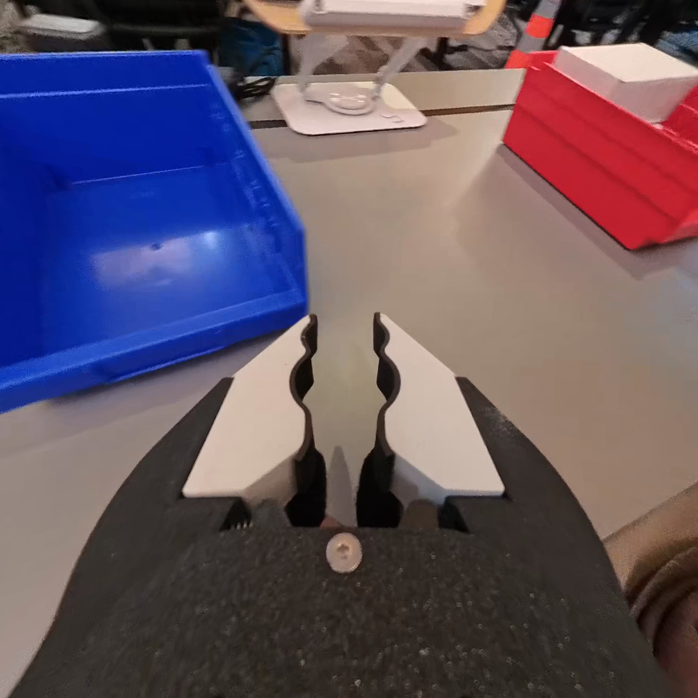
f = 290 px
Input: 0.14 m: is the blue bin at pixel 132,211 farther than that from the camera? True or false?
Output: true
Input: Could you estimate how far the white mailer box at pixel 623,79 is from the camera? (in meters) Leave out the unit.
Output: 0.351
Input: Who's closer to the camera, the sleeve at pixel 661,566 or the red bin at pixel 604,151?
Output: sleeve
